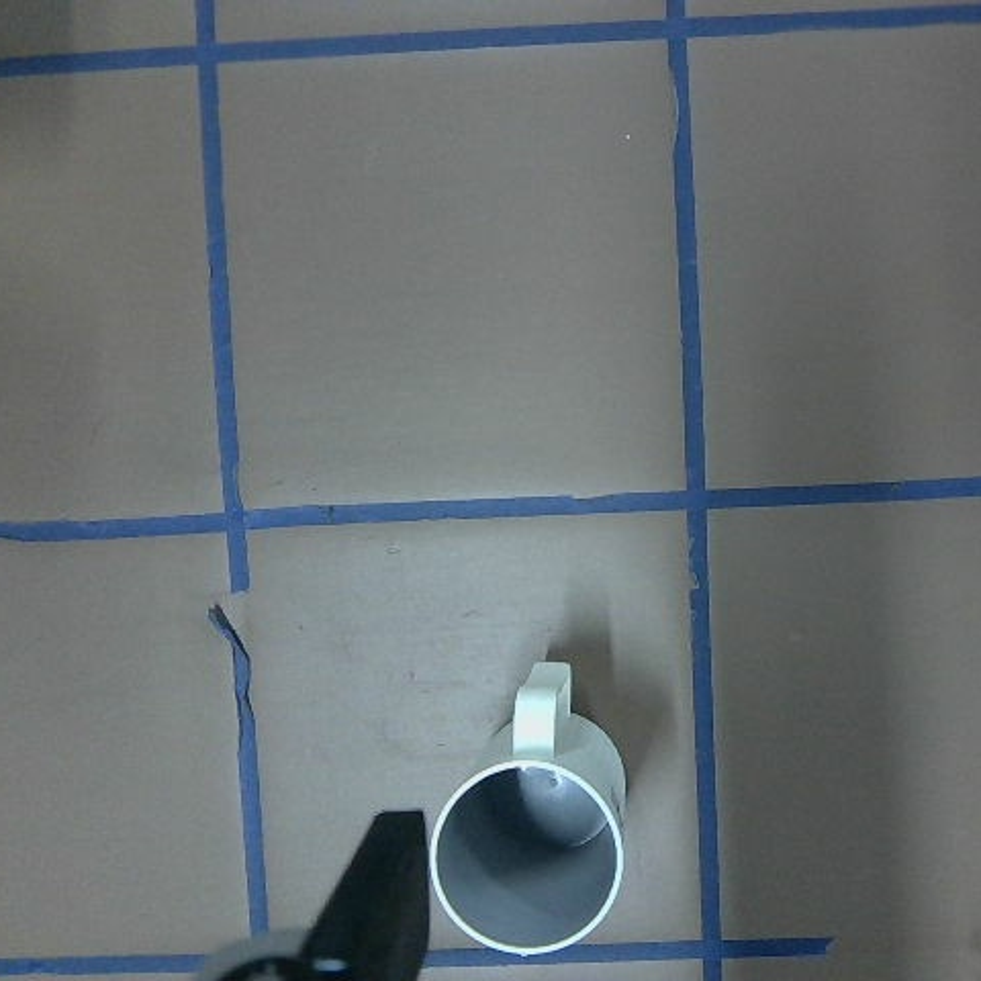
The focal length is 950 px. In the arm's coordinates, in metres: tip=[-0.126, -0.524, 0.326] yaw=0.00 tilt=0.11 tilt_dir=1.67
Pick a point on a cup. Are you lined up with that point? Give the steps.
Cup: at (528, 847)
Spot straight below the gripper: (672, 602)
Error right in the picture: about -0.077 m
Error up in the picture: about -0.122 m
Picture right, in the arm's axes = (cos(yaw), sin(yaw)) = (cos(0.00), sin(0.00)) = (1.000, 0.000)
Picture up, in the arm's axes = (-sin(yaw), cos(yaw)) = (0.000, 1.000)
Move = error right * picture right + error up * picture up = -0.077 * (1.000, 0.000) + (-0.122) * (0.000, 1.000) = (-0.077, -0.122) m
Target = tip + move = (-0.126, -0.524) + (-0.077, -0.122) = (-0.203, -0.646) m
Length of the move = sqrt((-0.077)^2 + (-0.122)^2) = 0.144 m
Lined up (within 0.02 m)? 0.144 >= 0.02, so no
